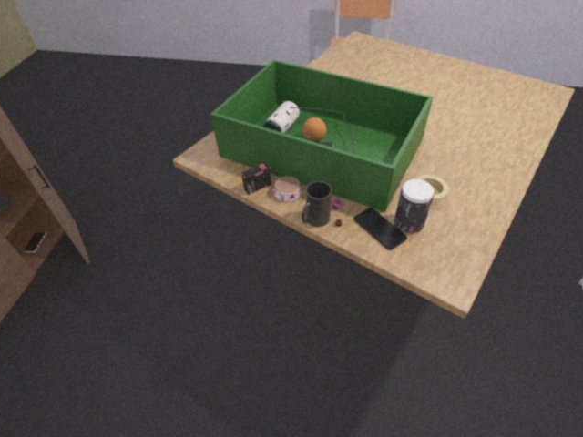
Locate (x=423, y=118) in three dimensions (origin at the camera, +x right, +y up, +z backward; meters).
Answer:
(0.413, 0.313, -1.251)

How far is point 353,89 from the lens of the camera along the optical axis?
141.0 centimetres

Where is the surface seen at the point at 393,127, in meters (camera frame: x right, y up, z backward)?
(0.368, 0.326, -1.436)

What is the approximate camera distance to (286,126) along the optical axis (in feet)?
4.686

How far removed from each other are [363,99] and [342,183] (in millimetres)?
401

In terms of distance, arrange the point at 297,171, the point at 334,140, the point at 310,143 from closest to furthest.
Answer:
the point at 310,143 < the point at 297,171 < the point at 334,140

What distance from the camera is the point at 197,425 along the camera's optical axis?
1.658 m

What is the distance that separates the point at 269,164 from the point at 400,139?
0.487 meters

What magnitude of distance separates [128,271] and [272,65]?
1.373 m

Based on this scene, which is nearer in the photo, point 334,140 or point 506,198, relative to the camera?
point 506,198

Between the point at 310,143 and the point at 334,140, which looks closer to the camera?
the point at 310,143

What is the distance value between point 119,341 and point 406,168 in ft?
5.028

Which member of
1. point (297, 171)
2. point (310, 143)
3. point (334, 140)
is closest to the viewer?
point (310, 143)

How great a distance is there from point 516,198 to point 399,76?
78.4 cm

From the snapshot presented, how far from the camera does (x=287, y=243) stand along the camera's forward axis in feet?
7.497

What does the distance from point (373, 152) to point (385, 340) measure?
952 mm

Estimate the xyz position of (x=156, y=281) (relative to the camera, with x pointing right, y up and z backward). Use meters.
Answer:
(-0.714, -0.334, -2.143)

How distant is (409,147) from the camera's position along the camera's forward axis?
1.187 metres

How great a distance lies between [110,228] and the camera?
94.82 inches

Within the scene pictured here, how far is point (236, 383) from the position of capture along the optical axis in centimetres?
176.6

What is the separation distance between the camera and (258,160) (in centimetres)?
131.1

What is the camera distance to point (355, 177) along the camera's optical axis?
115.3 cm
